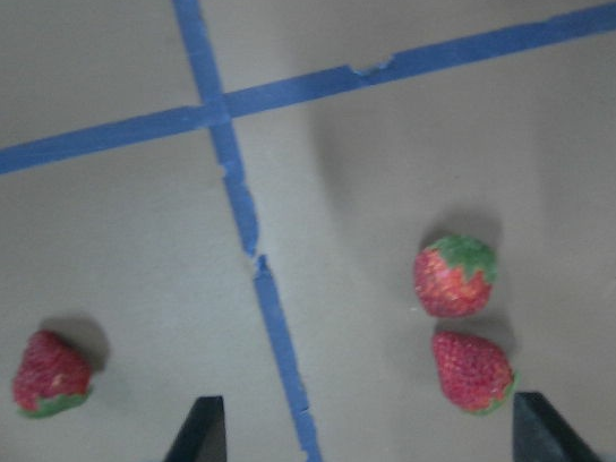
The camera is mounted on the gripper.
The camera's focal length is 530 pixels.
Operator: what's the real distance the lone strawberry at (51, 376) to point (435, 446)
Robot: roughly 17.8 cm
Operator: I need to know: is point (351, 421) nearer the camera than point (531, 446) is? Yes or no?
Robot: no
Operator: does the camera sit more than 46 cm from the lone strawberry at (51, 376)
Yes or no?
Robot: no
Operator: How far away from the viewer does point (435, 84) sit?
Robot: roughly 19.7 cm
Operator: How far does the camera sit from point (254, 257)?
Robot: roughly 22.5 cm
